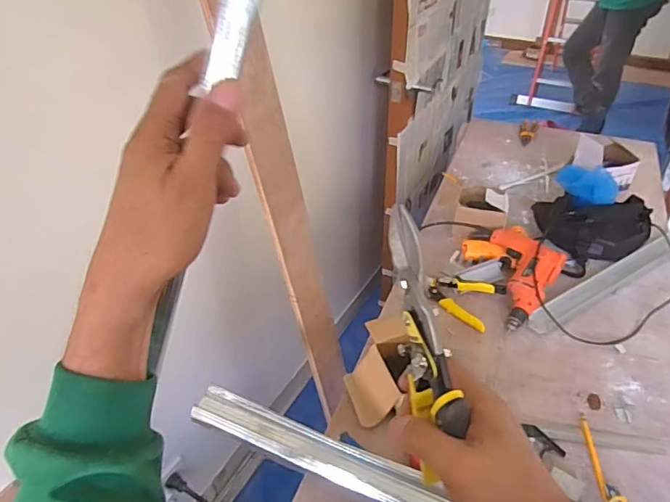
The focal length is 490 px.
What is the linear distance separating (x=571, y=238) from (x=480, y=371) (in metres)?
0.42

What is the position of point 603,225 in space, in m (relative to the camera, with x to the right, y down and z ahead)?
(0.628, -0.060, 1.142)

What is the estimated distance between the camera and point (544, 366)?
0.94 metres

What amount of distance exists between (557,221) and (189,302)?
860 mm

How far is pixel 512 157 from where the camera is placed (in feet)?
5.00

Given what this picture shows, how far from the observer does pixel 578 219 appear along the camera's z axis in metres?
1.11

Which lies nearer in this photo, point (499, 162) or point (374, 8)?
point (374, 8)

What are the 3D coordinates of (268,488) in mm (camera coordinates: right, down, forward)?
(-196, 706, 1450)

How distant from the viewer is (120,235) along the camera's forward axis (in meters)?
0.29

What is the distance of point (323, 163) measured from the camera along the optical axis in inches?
59.61

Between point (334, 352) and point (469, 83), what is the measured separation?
1151 millimetres

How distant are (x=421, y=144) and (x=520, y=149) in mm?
325

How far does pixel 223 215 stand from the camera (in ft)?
3.47

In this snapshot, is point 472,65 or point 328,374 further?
point 472,65

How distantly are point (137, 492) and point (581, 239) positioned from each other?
3.541 ft

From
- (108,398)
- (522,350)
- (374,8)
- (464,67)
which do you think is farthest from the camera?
(464,67)

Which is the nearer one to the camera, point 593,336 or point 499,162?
point 593,336

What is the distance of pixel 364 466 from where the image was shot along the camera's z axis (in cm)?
76.5

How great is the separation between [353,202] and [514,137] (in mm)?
569

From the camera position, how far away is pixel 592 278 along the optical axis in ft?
3.57

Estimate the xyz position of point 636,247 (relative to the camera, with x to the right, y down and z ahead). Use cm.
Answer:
(69.6, -0.9, 112.4)

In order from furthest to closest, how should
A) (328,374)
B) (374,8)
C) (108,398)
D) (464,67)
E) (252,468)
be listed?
1. (464,67)
2. (252,468)
3. (374,8)
4. (328,374)
5. (108,398)

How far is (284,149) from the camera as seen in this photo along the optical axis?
2.854 feet
